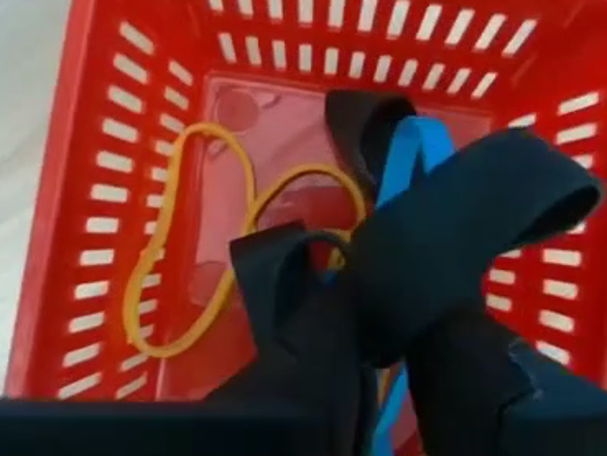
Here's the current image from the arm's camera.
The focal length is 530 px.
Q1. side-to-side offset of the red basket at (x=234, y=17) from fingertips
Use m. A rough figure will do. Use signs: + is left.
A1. 0.03

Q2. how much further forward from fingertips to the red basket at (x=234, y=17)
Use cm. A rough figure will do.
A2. 4

